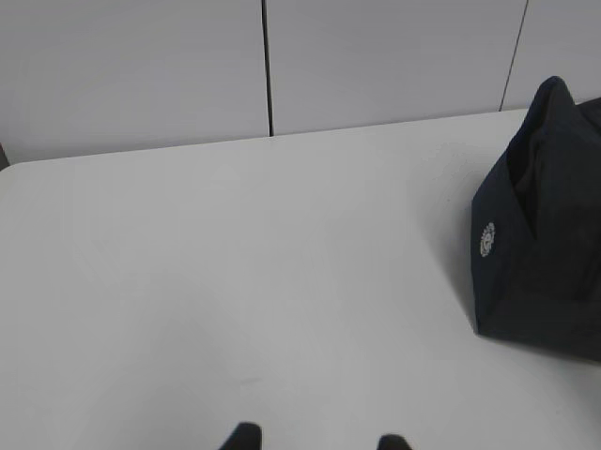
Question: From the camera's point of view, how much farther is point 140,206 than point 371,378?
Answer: By about 16.7 cm.

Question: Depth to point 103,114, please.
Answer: The depth is 63.7 cm.

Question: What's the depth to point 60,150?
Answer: 66.0 cm or so.

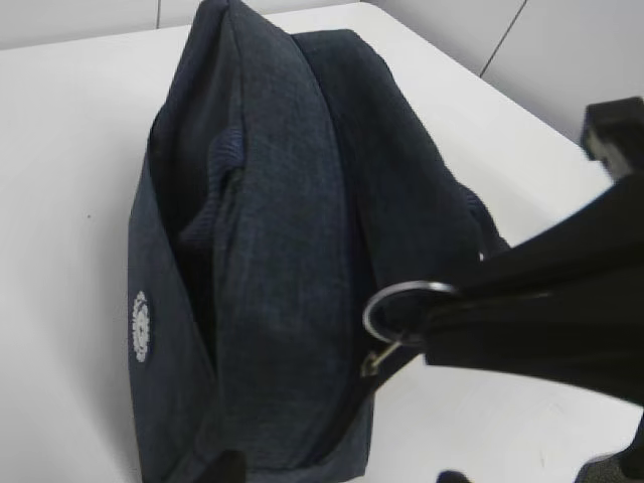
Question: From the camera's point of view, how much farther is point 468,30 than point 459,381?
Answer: By about 34.3 cm.

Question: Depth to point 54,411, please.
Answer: The depth is 28.6 cm.

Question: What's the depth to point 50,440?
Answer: 27.5 cm or so.

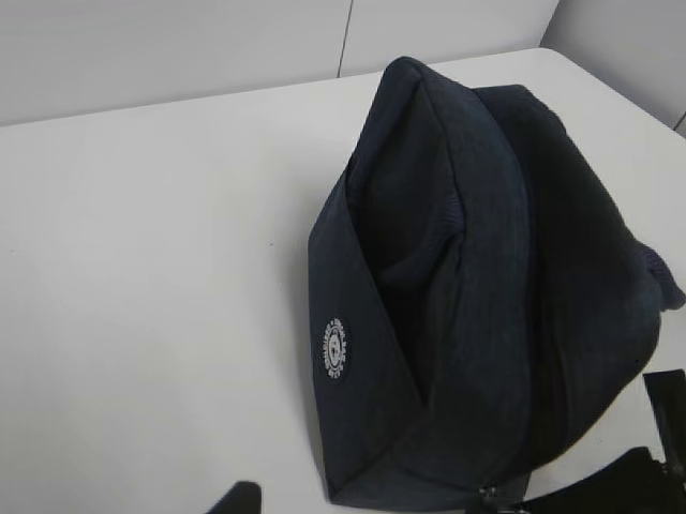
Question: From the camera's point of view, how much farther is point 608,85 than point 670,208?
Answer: By about 22.9 cm.

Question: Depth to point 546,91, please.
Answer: The depth is 72.1 cm.

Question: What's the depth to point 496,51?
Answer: 84.3 cm or so.

